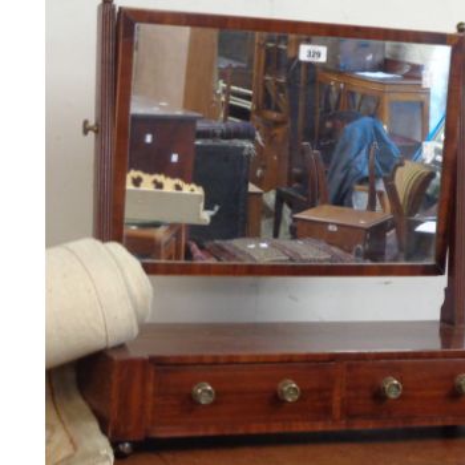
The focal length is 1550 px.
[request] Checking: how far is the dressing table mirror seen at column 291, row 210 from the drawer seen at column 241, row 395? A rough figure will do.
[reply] Estimated: 0.3 metres.
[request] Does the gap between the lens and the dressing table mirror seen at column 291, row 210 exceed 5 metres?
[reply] No
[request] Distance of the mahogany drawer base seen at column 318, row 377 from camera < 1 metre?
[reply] No
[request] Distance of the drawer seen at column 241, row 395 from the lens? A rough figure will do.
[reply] About 1.8 metres.
